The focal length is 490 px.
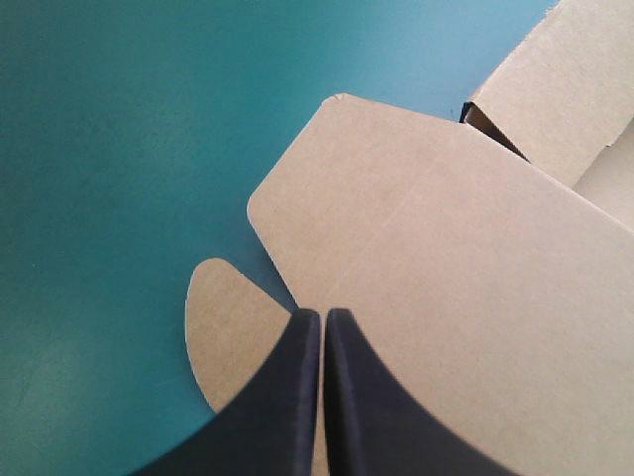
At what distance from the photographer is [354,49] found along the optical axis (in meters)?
0.505

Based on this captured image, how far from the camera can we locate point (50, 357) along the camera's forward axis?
15.68 inches

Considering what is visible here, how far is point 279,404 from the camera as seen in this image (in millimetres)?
78

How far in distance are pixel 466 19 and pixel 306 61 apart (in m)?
0.170

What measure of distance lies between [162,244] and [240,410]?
0.374 meters

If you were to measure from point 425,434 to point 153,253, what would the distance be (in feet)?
1.279

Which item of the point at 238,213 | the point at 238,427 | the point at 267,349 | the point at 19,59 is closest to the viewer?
the point at 238,427

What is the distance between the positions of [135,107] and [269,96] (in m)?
0.134

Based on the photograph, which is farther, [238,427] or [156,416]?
[156,416]

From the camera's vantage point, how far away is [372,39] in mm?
508

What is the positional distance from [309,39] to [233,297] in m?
0.285

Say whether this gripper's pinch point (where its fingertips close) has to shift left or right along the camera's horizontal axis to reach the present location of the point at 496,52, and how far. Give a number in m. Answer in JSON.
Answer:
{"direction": "right", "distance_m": 0.178}

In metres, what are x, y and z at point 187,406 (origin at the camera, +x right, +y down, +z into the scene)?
(-0.098, 0.145, 0.375)

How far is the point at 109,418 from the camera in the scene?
37.5 centimetres

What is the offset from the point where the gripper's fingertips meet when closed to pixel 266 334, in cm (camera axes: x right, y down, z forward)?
(-3.9, 5.9, 24.9)

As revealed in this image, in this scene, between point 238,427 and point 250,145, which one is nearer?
point 238,427

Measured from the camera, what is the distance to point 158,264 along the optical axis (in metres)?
0.423

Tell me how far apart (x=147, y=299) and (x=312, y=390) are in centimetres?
35.5

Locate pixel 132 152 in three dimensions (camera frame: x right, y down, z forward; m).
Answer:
(-0.175, -0.060, 0.468)

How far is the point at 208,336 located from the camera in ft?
1.263

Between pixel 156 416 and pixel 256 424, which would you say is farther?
pixel 156 416

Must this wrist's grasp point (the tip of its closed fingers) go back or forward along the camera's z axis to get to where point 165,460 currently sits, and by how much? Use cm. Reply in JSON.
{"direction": "back", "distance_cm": 6.1}

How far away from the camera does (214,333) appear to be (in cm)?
38.4

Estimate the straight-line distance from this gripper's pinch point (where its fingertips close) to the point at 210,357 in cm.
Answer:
28.2

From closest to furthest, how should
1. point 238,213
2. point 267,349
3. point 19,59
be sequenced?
1. point 267,349
2. point 238,213
3. point 19,59

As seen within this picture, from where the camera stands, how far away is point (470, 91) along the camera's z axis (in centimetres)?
47.4

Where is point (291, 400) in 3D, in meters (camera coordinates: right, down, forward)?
(-0.004, 0.030, 0.079)
